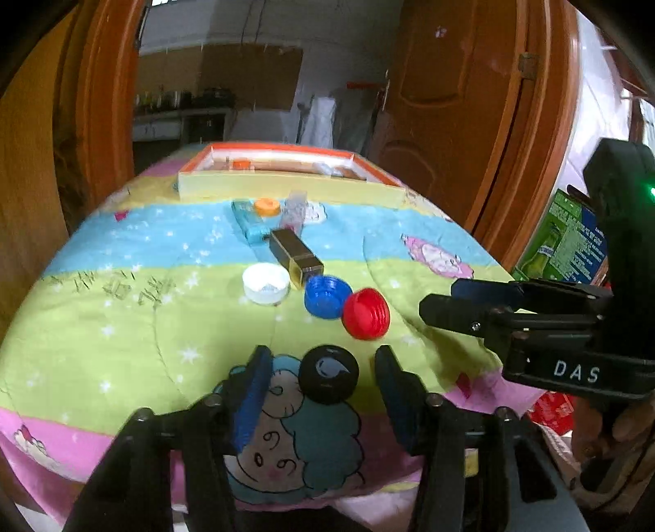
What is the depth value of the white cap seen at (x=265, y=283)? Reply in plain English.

The white cap seen at (x=265, y=283) appears at a camera distance of 0.156 m.

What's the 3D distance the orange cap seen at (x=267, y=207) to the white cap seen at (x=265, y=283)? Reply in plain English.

From the orange cap seen at (x=267, y=207) to the white cap seen at (x=265, y=283) it is 0.125 m.

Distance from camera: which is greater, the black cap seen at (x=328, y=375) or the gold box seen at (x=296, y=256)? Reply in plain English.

Seen from the camera, of the black cap seen at (x=328, y=375) and the gold box seen at (x=296, y=256) the further one is the gold box.

